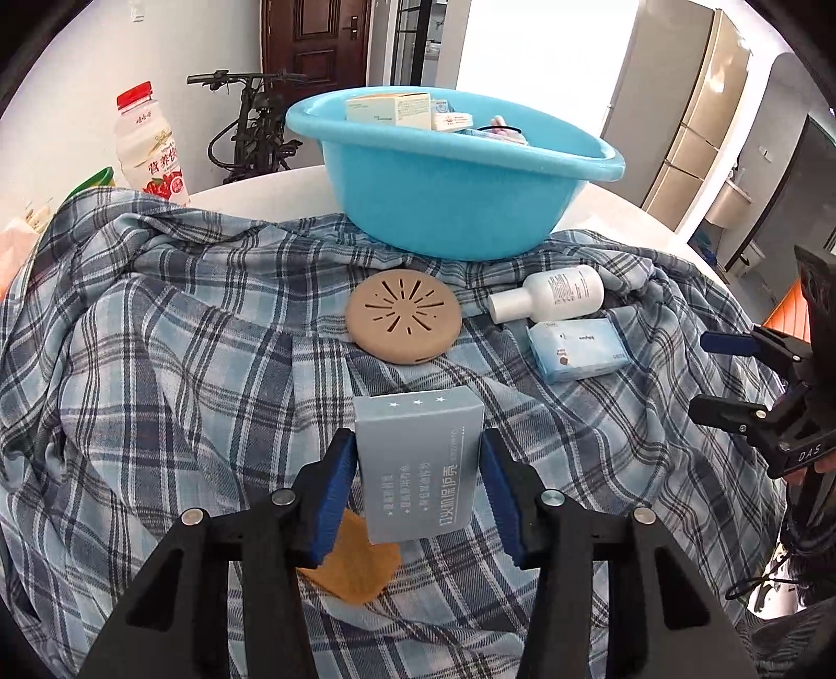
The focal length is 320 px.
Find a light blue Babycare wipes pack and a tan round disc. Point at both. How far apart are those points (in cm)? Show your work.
Light blue Babycare wipes pack: pixel (581, 347), depth ≈ 20.8 cm
Tan round disc: pixel (402, 314), depth ≈ 21.6 cm
Offset in the image plane ≈ 13.0 cm
Depth offset = 21.6 − 20.8 = 0.8 cm
Distance = √(offset in the image plane² + depth offset²) = √(13.0² + 0.8²) = 13.0 cm
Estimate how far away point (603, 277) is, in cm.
22.6
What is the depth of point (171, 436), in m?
0.134
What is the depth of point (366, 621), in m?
0.107
